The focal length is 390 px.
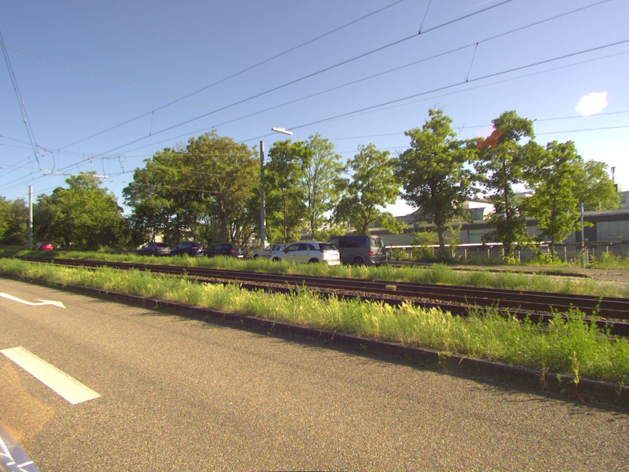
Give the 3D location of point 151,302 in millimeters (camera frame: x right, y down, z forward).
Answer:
(-3659, 1451, 8711)

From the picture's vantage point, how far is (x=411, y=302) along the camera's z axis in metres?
8.95

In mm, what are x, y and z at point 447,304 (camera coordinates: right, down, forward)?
(3057, 1530, 9126)

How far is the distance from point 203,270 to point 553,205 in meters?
21.9

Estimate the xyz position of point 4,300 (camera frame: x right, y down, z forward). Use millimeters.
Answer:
(-8131, 1655, 10107)

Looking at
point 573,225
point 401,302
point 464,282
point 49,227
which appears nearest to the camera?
point 401,302

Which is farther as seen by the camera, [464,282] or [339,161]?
[339,161]

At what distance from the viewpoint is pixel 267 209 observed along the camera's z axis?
4460 centimetres

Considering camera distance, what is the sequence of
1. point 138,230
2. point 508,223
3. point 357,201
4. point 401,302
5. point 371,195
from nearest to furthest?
1. point 401,302
2. point 508,223
3. point 371,195
4. point 357,201
5. point 138,230

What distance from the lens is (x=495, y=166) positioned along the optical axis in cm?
2550

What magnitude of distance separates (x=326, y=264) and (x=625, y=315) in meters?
10.0

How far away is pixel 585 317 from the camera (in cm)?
744

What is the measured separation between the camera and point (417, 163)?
26.0m

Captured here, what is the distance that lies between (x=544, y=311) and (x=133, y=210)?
2282 inches

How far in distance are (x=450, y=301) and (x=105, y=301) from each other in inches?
341

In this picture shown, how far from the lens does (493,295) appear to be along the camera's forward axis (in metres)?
10.7

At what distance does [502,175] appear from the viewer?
26682 millimetres

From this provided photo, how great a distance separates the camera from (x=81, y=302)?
9.64 m

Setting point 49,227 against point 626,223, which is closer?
point 626,223

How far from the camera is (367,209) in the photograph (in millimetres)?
34912

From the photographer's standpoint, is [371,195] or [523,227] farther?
[371,195]

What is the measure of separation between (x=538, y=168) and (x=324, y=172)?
21217 mm

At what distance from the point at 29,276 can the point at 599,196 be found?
9358 centimetres
